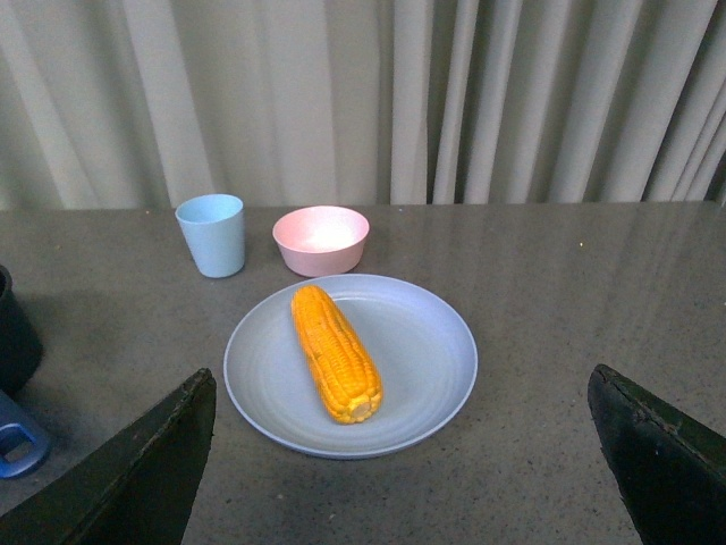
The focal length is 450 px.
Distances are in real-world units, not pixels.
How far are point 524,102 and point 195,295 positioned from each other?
519 millimetres

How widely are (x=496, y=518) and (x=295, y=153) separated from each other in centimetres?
53.6

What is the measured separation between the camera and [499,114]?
24.81 inches

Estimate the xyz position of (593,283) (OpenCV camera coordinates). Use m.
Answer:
(0.277, 0.006, 0.539)

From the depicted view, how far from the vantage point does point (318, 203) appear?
0.714 m

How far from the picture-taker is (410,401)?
14.98 inches

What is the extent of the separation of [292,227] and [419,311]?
8.95 inches

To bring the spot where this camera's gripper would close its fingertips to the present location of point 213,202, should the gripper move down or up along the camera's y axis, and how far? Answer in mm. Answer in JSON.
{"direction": "up", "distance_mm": 116}

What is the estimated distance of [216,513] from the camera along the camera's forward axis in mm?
307

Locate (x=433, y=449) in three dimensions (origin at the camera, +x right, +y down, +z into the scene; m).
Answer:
(0.054, 0.132, 0.348)

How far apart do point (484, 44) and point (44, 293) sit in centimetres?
63.1

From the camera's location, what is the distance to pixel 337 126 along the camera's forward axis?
64.6 centimetres

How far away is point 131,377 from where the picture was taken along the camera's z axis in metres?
0.414

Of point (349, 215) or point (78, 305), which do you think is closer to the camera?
point (78, 305)

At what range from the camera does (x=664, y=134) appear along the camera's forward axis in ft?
2.161

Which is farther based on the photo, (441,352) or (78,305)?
(78,305)

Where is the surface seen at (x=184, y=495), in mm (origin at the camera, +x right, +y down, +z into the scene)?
(-34, 41, 85)

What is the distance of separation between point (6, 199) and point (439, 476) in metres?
0.787

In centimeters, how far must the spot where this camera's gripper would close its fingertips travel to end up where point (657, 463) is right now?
5.0

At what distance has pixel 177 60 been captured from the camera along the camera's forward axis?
58.5 centimetres

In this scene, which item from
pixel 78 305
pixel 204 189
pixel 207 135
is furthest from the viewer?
pixel 204 189

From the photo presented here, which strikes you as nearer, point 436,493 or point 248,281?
point 436,493

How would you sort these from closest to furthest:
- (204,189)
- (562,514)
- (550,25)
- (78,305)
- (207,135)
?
(562,514), (78,305), (550,25), (207,135), (204,189)

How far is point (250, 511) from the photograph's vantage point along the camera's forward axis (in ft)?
1.012

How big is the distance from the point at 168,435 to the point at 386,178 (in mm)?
671

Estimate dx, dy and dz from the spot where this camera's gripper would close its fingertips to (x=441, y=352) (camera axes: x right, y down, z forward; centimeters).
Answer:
(6.6, 4.7, 32.3)

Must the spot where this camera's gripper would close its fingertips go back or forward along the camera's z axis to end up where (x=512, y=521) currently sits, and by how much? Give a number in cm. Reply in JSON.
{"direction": "forward", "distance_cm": 20.1}
